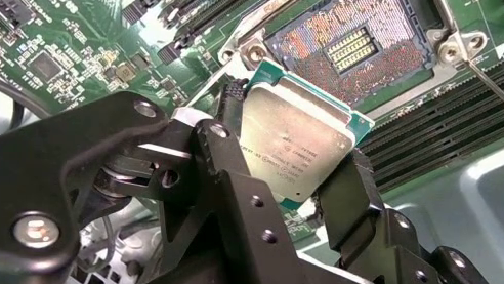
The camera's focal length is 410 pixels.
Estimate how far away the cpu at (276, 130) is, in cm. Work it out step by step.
True size ≈ 4.1 cm
Edges: (242, 109), (335, 168)
Apparent size = √((335 − 242)² + (168 − 109)²) = 110 px
Distance from the camera = focal length × true size / apparent size = 410 × 4.1 / 110 = 15.3 cm
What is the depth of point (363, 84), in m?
0.188
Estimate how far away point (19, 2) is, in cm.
17.0
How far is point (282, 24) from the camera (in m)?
0.173
